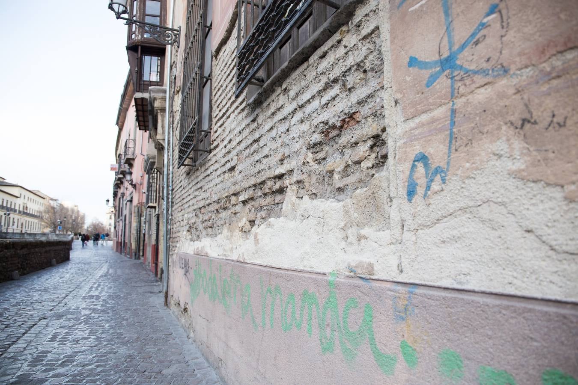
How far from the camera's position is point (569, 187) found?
3.29 feet

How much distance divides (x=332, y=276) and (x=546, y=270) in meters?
1.08

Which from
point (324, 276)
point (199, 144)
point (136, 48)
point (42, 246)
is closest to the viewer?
point (324, 276)

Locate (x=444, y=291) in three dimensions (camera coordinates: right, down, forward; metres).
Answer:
(0.53, 0.34, 1.31)

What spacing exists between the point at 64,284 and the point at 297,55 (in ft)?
37.4

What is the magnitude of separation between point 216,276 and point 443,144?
127 inches

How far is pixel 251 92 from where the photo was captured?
137 inches

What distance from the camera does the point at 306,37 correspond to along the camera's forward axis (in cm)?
266

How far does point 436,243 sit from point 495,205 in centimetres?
28

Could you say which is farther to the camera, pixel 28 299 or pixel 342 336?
pixel 28 299

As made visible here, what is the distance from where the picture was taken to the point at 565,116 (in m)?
1.02

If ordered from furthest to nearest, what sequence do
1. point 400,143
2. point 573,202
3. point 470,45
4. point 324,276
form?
point 324,276 → point 400,143 → point 470,45 → point 573,202

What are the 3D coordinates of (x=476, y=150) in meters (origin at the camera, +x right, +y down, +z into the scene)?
(0.62, -0.14, 1.26)

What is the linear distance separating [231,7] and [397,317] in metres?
4.07

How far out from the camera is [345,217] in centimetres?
201

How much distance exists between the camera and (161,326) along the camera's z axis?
19.9 feet

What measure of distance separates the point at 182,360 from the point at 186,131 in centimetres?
386

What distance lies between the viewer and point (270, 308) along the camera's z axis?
2664mm

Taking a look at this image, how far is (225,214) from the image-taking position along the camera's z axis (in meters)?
4.14

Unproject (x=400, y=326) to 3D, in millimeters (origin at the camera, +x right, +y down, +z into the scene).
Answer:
(433, 517, 1476)

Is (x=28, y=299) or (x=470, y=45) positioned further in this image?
(x=28, y=299)

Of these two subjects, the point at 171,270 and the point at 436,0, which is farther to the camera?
the point at 171,270

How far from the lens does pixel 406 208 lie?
5.11ft
